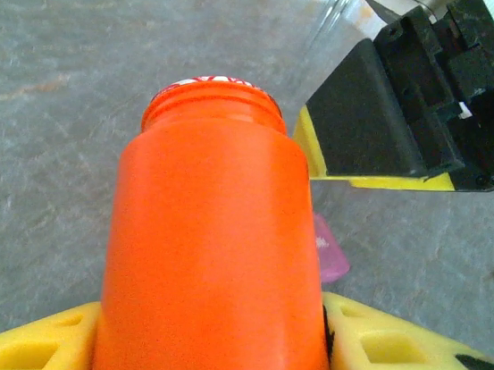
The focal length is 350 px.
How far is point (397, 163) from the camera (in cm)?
13.1
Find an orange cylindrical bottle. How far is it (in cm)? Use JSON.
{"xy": [212, 315], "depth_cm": 6.1}
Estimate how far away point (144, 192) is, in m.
0.073
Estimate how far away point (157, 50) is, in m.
0.321
